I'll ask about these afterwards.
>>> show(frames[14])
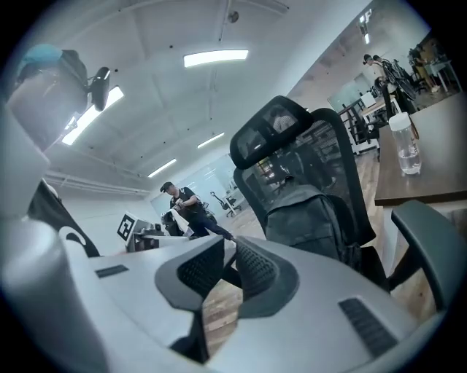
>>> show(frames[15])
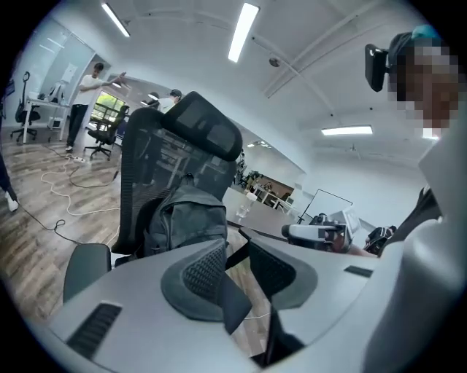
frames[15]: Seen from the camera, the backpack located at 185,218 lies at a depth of 0.30 m.
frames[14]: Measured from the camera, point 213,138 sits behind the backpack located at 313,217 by 3.85 m.
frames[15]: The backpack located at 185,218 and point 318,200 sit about 3.74 m from each other.
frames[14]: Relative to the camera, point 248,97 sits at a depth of 3.22 m.
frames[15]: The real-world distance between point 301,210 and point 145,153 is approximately 4.02 m.
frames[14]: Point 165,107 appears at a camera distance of 2.45 m.
